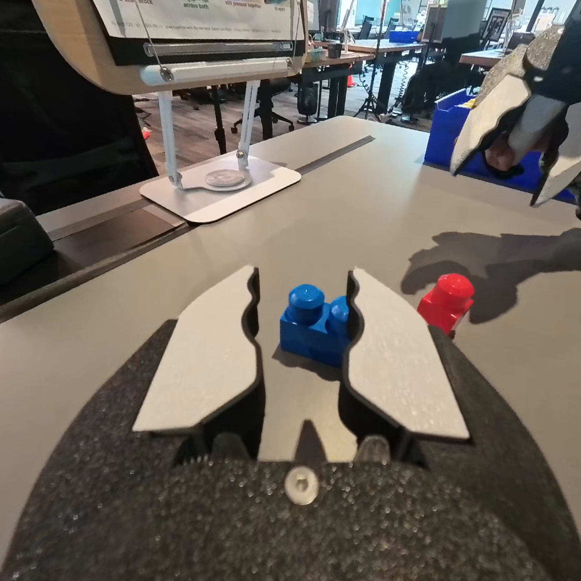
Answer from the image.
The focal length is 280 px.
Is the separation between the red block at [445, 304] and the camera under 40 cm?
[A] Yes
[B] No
[A]
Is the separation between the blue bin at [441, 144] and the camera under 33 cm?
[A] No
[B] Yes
[A]
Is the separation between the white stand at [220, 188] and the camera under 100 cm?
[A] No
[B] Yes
[B]
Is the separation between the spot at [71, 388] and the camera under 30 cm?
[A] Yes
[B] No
[A]
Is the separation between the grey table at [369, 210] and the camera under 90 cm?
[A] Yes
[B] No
[A]
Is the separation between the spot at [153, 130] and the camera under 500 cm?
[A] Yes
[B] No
[A]
